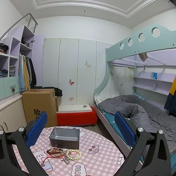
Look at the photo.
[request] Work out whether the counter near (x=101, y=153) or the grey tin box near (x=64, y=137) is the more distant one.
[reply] The grey tin box is deeper.
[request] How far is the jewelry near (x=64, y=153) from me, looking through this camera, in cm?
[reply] Depth: 28.4 cm.
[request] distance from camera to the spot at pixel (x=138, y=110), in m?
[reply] The spot at pixel (x=138, y=110) sits about 0.904 m away.
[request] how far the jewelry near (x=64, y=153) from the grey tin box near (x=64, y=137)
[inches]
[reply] Around 4.6 in.
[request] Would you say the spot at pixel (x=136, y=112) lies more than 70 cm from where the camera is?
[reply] yes
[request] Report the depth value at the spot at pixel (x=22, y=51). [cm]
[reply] Approximately 117.4 cm.
